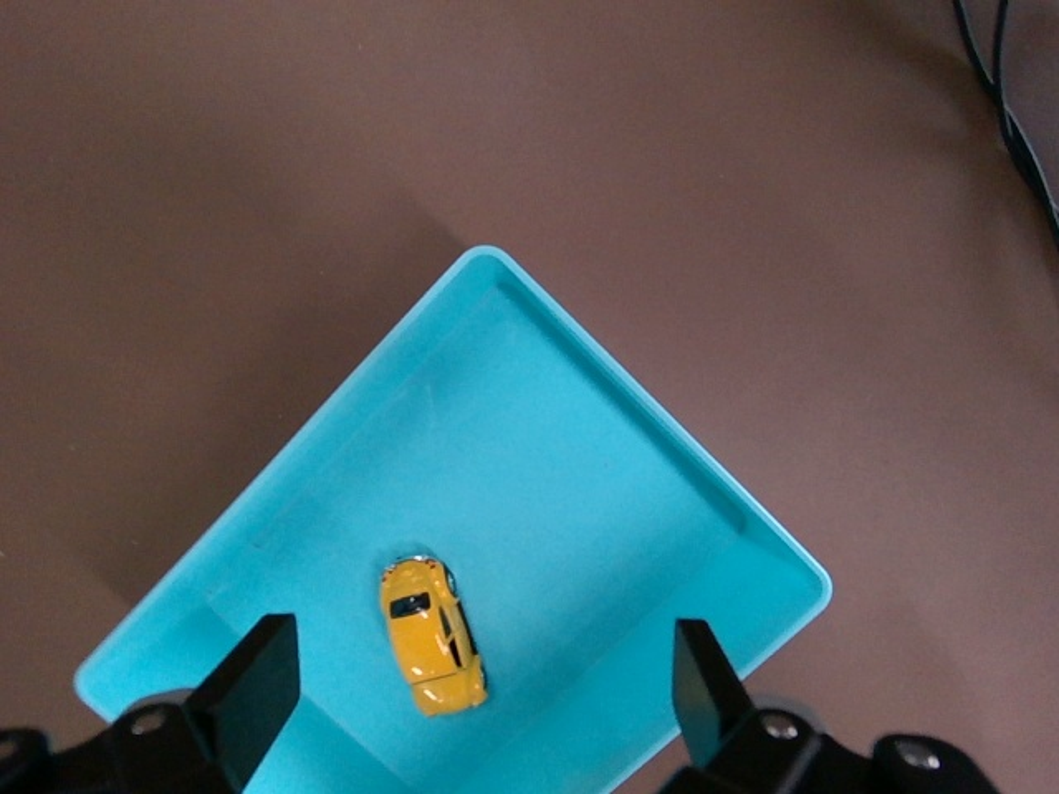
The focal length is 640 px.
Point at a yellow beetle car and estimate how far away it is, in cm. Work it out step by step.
Pixel: (436, 652)
Endpoints: (406, 560), (455, 709)
Apparent size = sqrt((455 - 406)^2 + (709 - 560)^2) = 157 px
True size ≈ 10.1 cm
Depth = focal length * true size / apparent size = 640 * 10.1 / 157 = 41.2 cm
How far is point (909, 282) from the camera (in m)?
0.386
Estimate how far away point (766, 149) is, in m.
0.377
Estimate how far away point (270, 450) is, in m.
0.412
